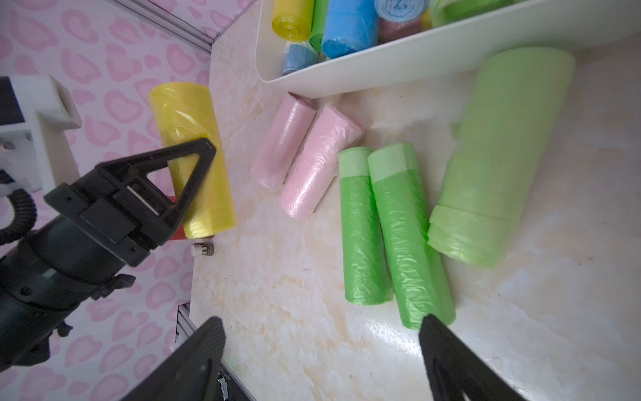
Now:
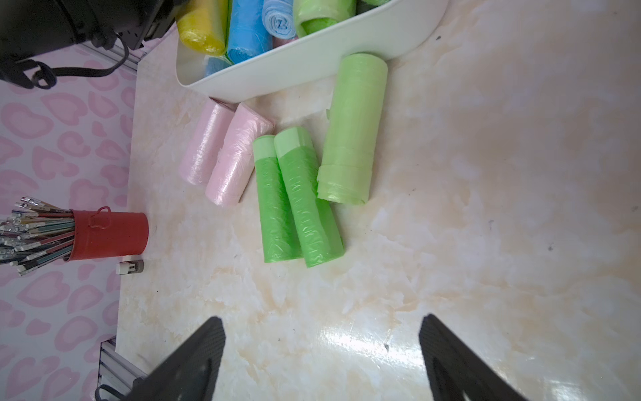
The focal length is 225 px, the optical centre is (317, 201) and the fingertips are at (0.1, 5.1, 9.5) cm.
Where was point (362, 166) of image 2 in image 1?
[507, 217]
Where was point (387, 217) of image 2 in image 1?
[531, 286]
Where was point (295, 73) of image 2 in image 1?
[407, 69]
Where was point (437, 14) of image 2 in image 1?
out of view
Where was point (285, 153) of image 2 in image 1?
[384, 177]
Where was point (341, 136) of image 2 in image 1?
[478, 172]
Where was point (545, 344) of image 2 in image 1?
out of view
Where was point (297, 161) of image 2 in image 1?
[401, 190]
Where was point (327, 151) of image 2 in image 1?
[451, 188]
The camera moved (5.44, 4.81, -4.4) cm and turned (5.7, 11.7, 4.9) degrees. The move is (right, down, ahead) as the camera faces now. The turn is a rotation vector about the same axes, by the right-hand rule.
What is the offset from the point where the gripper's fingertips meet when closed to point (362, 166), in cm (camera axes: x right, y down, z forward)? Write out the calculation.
Same point in image 1: (507, 217)
Lens distortion: small
Without the rotation = (507, 217) rotated by (-5.7, -11.7, -4.9) degrees = (442, 224)
Disparity in x = 442 − 362 = 80 px
Pixels from centre = 442 − 317 = 125 px
Depth = (focal length × move right − pixels from centre × move ahead) ÷ disparity = (225 × 5.44 − 125 × (-4.4)) ÷ 80 = (1224 − (-550)) ÷ 80 = 1774 ÷ 80 = 22.2 cm
Right of the camera ≈ 4.4 cm
Down from the camera ≈ -3.2 cm
From the fingertips = (right, down, depth) − fingertips = (4.4, -3.2, 22.2) − (0.1, 5.1, 9.5) = (4.3, -8.3, 12.7) cm
Between the fingers? no
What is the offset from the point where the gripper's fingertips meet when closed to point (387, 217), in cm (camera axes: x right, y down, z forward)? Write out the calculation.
Same point in image 1: (531, 286)
Lens distortion: small
Without the rotation = (531, 286) rotated by (-5.7, -11.7, -4.9) degrees = (469, 282)
Disparity in x = 469 − 387 = 82 px
Pixels from centre = 469 − 317 = 152 px
Depth = (focal length × move right − pixels from centre × move ahead) ÷ disparity = (225 × 5.44 − 152 × (-4.4)) ÷ 82 = (1224 − (-668.8)) ÷ 82 = 1892.8 ÷ 82 = 23.1 cm
Right of the camera = (x − centre x) × depth ÷ focal length = (387 − 317) × 23.1 ÷ 225 = 7.2 cm
Down from the camera = (y − centre y) × depth ÷ focal length = (217 − 201) × 23.1 ÷ 225 = 1.6 cm
From the fingertips = (right, down, depth) − fingertips = (7.2, 1.6, 23.1) − (0.1, 5.1, 9.5) = (7.1, -3.5, 13.6) cm
Between the fingers? no
